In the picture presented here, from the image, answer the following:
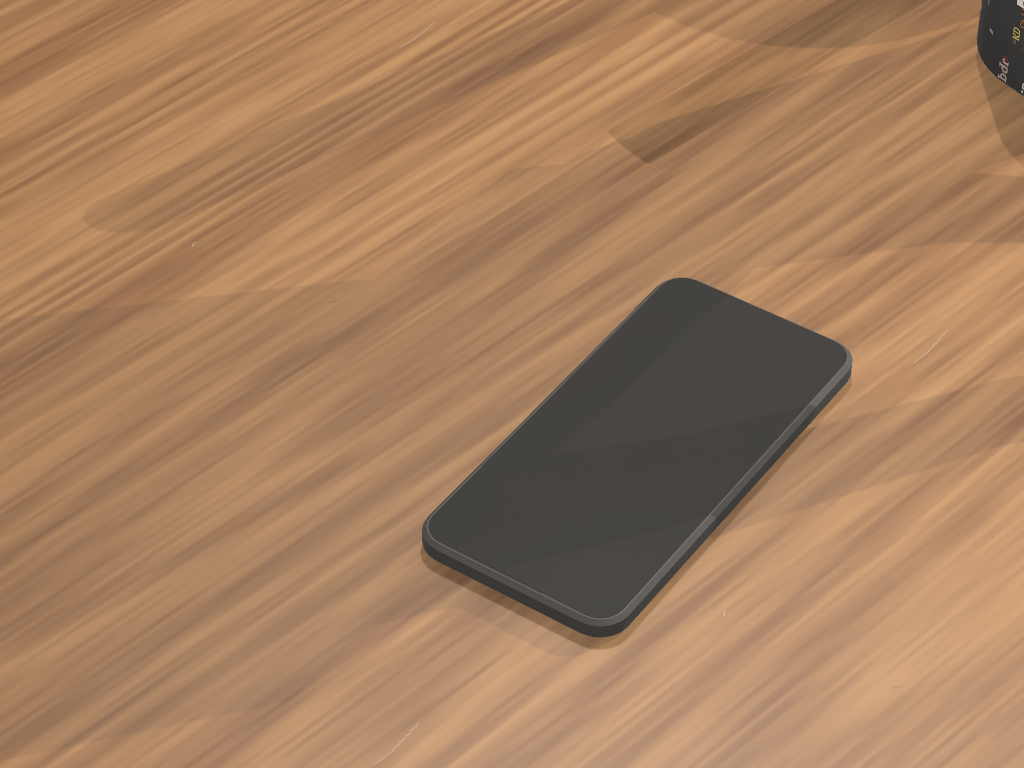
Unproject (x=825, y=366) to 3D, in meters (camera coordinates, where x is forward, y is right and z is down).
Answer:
(1.049, 0.105, -0.006)

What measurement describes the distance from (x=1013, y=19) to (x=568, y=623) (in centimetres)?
31.9

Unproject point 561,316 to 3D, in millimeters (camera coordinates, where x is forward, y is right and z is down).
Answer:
(1079, 17, -23)

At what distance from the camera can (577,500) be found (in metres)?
1.002

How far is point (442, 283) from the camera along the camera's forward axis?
109.1 centimetres

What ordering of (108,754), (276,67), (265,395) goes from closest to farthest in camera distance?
(108,754), (265,395), (276,67)

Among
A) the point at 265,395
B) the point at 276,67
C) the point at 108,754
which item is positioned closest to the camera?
the point at 108,754

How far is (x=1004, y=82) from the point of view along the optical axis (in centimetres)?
116.7

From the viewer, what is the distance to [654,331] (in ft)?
3.482

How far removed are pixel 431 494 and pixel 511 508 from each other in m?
0.031

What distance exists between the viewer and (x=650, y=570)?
0.979 metres

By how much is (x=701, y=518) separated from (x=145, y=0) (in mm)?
352

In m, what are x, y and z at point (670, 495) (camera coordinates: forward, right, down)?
(1.003, 0.051, 0.036)

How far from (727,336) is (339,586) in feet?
0.548

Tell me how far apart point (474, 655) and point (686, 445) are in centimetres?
10.9

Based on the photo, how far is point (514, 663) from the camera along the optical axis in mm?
961

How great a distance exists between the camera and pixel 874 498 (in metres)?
1.015

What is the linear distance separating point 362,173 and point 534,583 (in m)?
0.221

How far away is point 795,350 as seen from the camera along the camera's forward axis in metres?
1.054

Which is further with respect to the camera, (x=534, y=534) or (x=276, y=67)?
(x=276, y=67)

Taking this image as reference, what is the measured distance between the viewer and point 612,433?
3.361ft

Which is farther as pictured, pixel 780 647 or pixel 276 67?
pixel 276 67

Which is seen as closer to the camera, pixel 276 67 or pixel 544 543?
pixel 544 543
